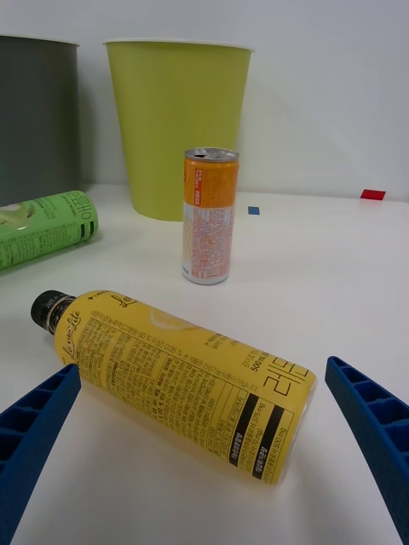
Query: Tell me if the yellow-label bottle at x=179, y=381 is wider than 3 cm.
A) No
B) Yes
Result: B) Yes
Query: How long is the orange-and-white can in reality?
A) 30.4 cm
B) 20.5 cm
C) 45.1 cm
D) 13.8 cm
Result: D) 13.8 cm
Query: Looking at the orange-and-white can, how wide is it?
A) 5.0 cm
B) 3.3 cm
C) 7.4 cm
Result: A) 5.0 cm
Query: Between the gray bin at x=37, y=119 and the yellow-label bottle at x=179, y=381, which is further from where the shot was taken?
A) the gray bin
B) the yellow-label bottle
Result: A) the gray bin
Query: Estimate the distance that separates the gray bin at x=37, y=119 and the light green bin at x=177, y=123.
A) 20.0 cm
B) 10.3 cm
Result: A) 20.0 cm
